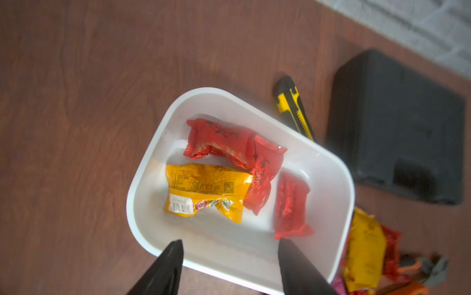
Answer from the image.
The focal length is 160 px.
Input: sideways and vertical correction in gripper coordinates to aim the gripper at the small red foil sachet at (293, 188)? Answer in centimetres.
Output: Right by 9.1 centimetres, down by 6.9 centimetres.
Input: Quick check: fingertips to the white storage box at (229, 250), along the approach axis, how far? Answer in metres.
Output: 0.075 metres.
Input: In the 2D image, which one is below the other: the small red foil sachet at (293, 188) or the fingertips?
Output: The fingertips.
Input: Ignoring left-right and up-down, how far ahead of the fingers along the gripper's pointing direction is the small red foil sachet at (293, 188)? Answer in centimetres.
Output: 13.2 centimetres.
